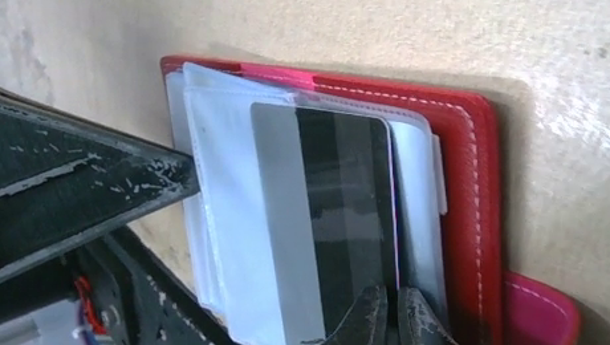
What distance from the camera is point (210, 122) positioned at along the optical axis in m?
0.199

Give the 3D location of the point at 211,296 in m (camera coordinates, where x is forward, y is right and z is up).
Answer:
(0.241, -0.037, -0.051)

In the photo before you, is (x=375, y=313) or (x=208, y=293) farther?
(x=208, y=293)

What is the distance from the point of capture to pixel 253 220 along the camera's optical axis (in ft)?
0.620

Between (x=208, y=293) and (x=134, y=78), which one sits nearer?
(x=208, y=293)

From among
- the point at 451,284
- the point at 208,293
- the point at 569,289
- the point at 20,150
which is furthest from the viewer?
the point at 208,293

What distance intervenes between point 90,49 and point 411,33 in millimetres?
219

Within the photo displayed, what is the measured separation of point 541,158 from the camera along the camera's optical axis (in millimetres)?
109

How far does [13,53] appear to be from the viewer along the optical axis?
435mm

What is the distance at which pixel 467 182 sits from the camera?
0.120 metres

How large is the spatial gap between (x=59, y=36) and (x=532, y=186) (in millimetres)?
298

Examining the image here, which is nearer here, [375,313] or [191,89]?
[375,313]

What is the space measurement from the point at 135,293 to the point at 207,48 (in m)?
0.201

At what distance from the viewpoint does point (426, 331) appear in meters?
0.103

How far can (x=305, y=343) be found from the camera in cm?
18.2

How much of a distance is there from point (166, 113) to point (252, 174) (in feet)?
0.283

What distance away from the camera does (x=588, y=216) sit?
10.4cm

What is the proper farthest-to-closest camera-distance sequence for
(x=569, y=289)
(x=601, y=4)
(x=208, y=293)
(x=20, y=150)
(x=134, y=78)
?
1. (x=134, y=78)
2. (x=208, y=293)
3. (x=20, y=150)
4. (x=569, y=289)
5. (x=601, y=4)

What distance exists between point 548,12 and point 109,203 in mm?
155

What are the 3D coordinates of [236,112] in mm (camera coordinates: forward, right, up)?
(184, -20, 18)

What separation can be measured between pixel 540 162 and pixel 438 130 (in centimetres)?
2.3

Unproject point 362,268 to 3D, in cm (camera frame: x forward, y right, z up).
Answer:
(15.1, 1.5, -2.5)

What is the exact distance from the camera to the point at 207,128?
0.659 ft
